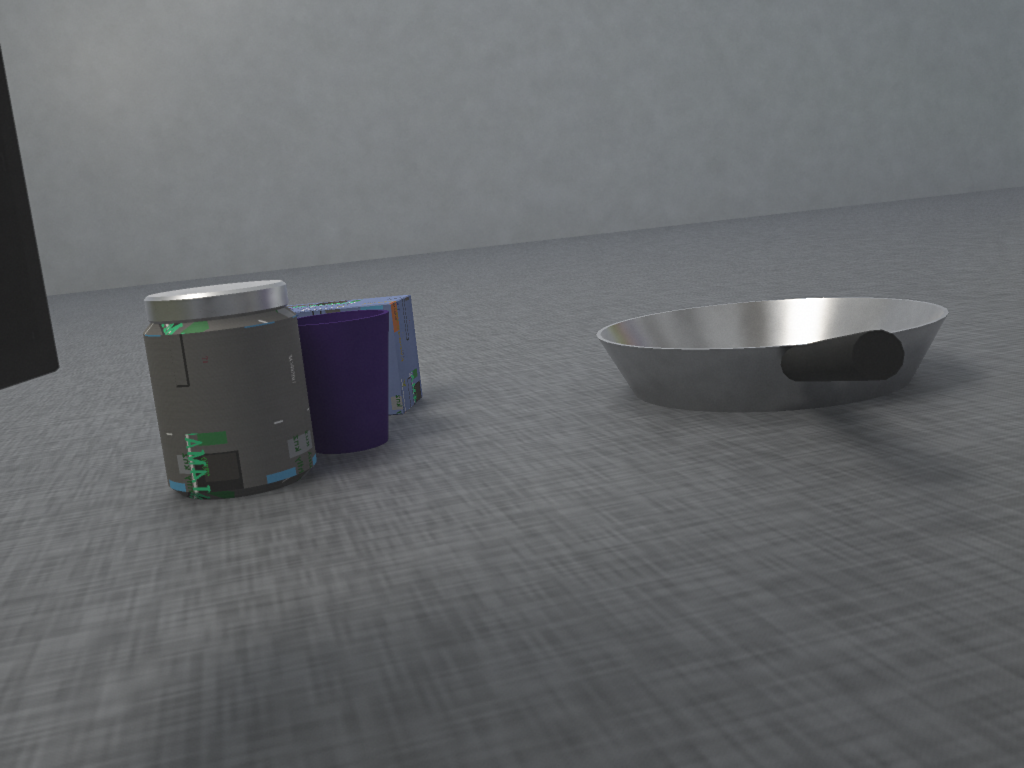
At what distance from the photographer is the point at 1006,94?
426.1cm

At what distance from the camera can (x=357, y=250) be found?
3.576m

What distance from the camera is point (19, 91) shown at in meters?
3.199

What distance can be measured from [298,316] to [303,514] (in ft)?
0.841

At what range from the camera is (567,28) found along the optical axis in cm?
367.8

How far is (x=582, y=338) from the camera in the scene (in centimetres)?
102.8

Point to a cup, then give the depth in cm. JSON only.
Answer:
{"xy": [347, 378], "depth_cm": 61.1}

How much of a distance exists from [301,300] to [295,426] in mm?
1435

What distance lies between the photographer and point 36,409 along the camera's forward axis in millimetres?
925

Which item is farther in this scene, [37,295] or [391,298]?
[391,298]

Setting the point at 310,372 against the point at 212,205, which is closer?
the point at 310,372

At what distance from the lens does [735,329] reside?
81.1 cm

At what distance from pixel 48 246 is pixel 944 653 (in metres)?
3.470

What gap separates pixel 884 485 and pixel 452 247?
3290mm

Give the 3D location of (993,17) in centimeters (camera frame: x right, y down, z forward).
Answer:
(203.9, -155.2, 418.8)

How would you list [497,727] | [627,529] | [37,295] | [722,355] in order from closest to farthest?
[497,727], [37,295], [627,529], [722,355]

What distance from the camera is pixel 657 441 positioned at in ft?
1.888

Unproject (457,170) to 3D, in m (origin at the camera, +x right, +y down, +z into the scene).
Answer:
(-0.200, -0.785, 3.637)
